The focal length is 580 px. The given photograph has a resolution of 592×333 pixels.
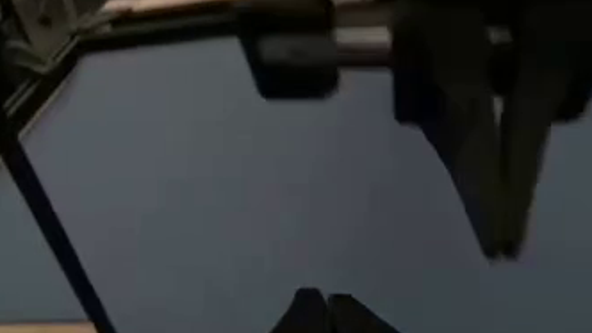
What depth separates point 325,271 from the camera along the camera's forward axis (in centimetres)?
32.7

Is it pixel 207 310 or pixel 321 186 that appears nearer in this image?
pixel 207 310

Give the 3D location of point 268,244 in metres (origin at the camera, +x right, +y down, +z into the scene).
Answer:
(-0.017, 0.049, 0.352)

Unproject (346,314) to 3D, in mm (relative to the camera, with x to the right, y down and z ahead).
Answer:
(8, 24, 93)

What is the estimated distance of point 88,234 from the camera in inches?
15.31

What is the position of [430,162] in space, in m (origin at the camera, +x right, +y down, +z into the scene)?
(0.091, -0.002, 0.398)

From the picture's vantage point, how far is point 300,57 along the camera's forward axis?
0.763ft

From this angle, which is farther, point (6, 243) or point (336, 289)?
point (6, 243)

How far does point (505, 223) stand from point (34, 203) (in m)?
0.17

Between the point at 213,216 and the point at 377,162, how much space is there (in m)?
0.12

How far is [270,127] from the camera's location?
468 millimetres

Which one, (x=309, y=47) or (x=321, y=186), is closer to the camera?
(x=309, y=47)

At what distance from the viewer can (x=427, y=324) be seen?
28.6 centimetres

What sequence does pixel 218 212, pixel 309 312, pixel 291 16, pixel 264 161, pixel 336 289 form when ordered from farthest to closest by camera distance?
pixel 264 161
pixel 218 212
pixel 336 289
pixel 291 16
pixel 309 312

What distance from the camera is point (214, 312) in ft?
1.03

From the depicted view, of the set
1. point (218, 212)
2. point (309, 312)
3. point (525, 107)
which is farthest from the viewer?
point (218, 212)

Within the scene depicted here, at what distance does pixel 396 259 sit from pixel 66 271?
179 millimetres

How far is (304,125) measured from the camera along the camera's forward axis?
46.3cm

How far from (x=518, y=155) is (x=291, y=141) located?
273 mm

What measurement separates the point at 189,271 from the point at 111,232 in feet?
0.25

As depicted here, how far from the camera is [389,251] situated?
33.3 cm

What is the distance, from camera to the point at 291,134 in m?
0.46

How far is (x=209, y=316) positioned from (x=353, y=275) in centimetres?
8.4
